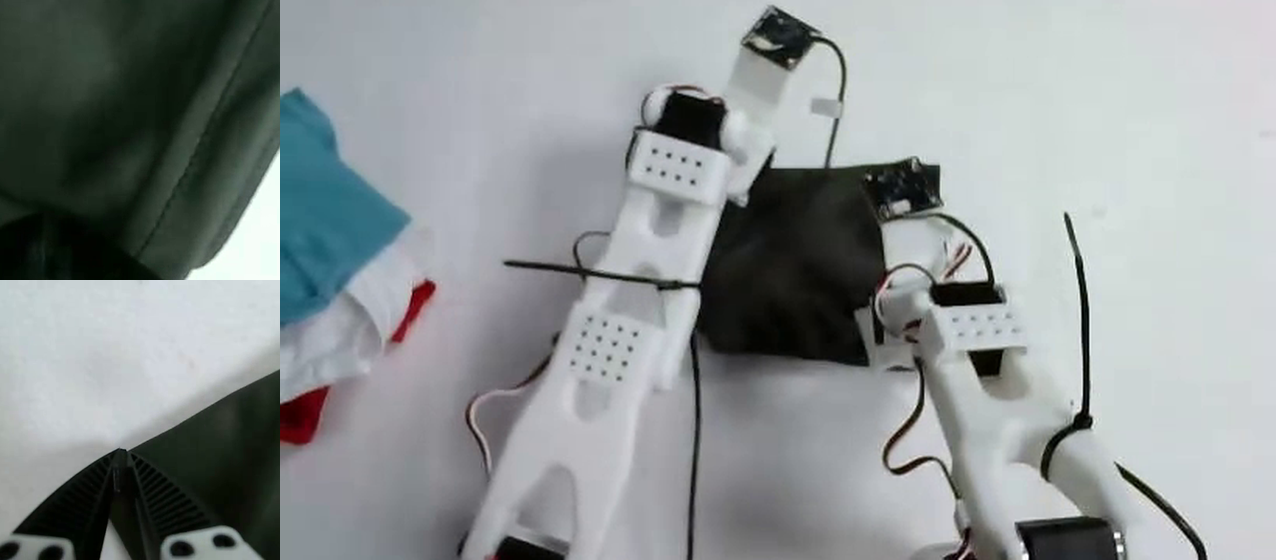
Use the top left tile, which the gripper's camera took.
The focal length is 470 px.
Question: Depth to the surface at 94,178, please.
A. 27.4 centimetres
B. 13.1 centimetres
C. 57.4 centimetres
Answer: B. 13.1 centimetres

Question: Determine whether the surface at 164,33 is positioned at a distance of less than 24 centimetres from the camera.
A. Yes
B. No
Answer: A. Yes

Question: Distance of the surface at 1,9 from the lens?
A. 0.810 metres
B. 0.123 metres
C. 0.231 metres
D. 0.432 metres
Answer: B. 0.123 metres

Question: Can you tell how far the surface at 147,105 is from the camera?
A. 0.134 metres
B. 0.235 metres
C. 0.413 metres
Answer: A. 0.134 metres

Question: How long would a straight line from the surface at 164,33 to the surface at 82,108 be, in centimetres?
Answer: 3.0 centimetres.

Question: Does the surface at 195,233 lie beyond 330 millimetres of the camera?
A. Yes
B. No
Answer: B. No

